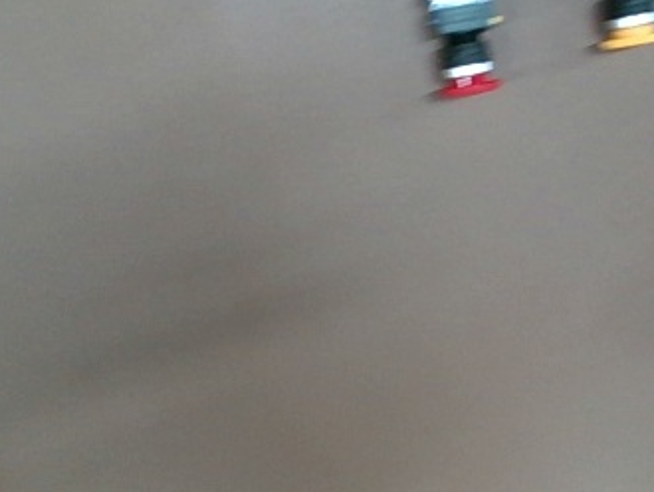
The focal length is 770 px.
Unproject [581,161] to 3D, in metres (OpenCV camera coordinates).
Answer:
(0.169, -0.056, 0.500)

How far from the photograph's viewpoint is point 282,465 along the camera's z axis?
1.848ft

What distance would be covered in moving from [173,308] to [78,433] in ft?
0.389

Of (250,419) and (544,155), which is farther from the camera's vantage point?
(250,419)

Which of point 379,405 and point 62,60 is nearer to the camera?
point 62,60

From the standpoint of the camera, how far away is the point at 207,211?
506mm

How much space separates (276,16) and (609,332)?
0.315 metres

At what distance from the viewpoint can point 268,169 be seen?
0.498 m

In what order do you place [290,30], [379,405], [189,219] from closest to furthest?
[290,30], [189,219], [379,405]

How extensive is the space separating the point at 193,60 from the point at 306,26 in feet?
0.239

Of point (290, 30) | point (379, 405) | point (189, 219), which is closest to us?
point (290, 30)

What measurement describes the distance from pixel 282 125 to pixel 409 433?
9.46 inches

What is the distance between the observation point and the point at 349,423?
1.820 ft

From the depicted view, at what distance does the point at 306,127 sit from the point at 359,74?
0.157 ft

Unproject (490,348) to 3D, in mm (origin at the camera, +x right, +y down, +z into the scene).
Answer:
(116, 72, 540)

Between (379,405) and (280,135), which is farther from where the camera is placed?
(379,405)

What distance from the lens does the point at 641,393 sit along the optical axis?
554 millimetres

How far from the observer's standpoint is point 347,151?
49.6 centimetres

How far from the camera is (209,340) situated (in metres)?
0.533

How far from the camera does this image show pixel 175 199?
0.503m

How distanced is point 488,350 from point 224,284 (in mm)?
190

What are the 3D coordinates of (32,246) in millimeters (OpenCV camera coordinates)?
(-192, 1, 511)

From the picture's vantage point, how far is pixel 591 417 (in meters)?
0.558
